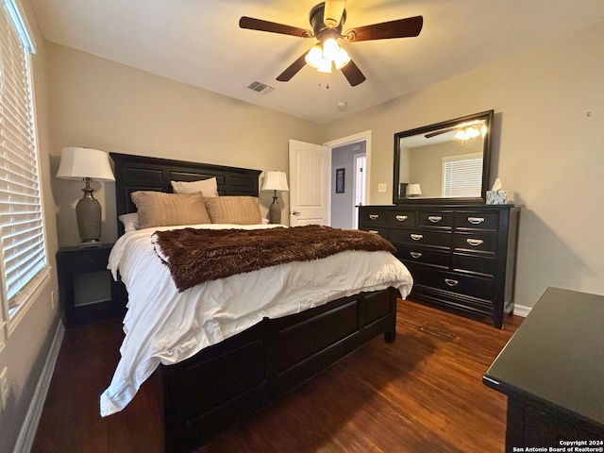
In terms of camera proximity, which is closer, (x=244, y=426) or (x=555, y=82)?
(x=244, y=426)

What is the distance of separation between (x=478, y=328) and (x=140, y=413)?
2.56 metres

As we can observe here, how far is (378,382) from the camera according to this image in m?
1.54

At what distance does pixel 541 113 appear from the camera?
7.61ft

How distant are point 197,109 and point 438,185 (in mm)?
3023

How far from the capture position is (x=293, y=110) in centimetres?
384

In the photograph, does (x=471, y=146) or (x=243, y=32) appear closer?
(x=243, y=32)

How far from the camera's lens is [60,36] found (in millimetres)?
2207

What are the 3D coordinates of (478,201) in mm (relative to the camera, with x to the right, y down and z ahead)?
(1832, -260, 2641)

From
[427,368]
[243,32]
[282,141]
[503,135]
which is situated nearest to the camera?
[427,368]

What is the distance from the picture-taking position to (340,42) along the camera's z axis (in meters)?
2.25

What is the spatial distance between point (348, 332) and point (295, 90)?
112 inches

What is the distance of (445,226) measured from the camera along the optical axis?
2566 mm

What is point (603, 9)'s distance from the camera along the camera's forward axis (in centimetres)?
189

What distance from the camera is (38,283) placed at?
4.78 ft

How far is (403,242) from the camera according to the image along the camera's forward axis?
2.92 metres

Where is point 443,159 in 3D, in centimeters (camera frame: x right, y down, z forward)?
(163, -78, 294)

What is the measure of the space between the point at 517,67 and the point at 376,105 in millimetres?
1555

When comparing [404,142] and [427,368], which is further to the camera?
[404,142]

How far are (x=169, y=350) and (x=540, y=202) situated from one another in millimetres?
3126

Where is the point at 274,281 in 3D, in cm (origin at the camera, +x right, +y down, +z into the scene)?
(-14, 27, 124)

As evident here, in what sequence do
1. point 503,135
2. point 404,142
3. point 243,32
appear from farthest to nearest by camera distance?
point 404,142 > point 503,135 > point 243,32

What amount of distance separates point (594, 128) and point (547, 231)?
0.89 metres
